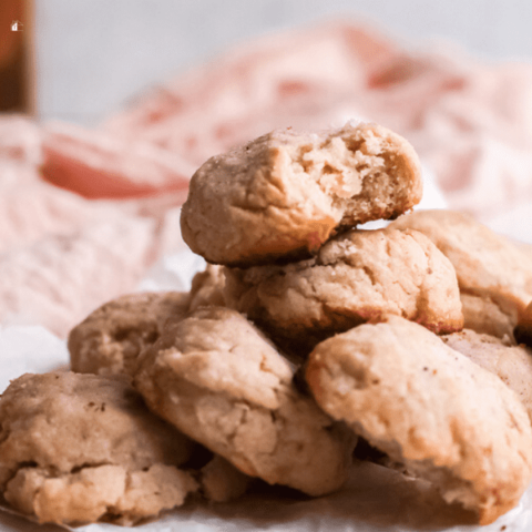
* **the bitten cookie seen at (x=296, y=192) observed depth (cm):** 22.3
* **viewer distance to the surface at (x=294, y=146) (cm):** 22.9
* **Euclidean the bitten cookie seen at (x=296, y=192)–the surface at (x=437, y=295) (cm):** 4.4
